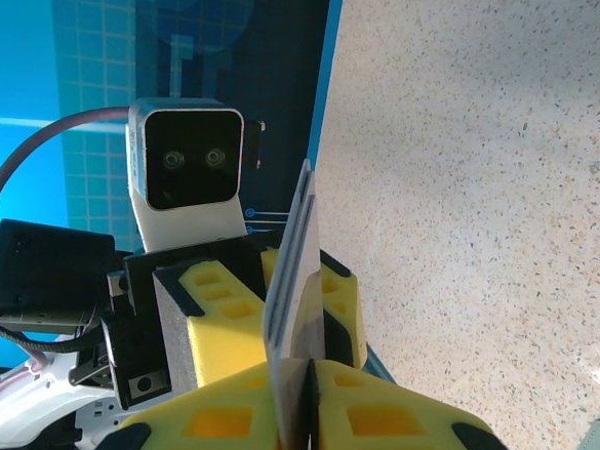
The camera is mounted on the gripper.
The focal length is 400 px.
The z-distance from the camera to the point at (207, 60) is 653 millimeters.
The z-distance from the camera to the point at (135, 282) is 161 millimeters.
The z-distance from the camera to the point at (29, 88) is 587 millimeters.
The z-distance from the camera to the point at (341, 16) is 610 millimeters.
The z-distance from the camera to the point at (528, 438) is 296 millimeters.
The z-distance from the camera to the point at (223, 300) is 132 millimeters.
